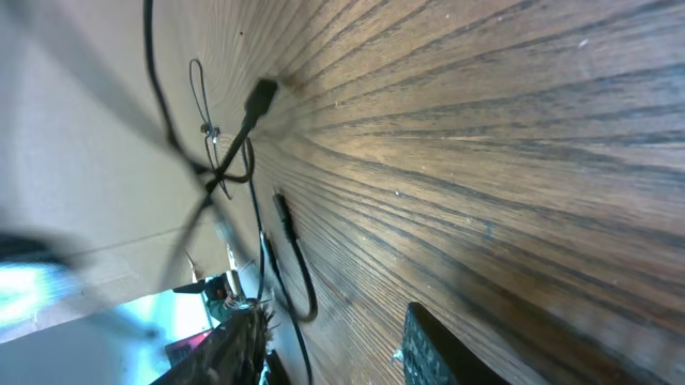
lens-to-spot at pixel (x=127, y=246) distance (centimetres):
90
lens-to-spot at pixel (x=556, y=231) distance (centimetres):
7
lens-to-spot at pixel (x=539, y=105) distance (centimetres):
6
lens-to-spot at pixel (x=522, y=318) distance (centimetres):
8
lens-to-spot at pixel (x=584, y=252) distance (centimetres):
6
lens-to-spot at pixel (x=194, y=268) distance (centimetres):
98
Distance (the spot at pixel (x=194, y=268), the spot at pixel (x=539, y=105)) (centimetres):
104
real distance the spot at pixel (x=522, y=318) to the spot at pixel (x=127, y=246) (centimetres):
102
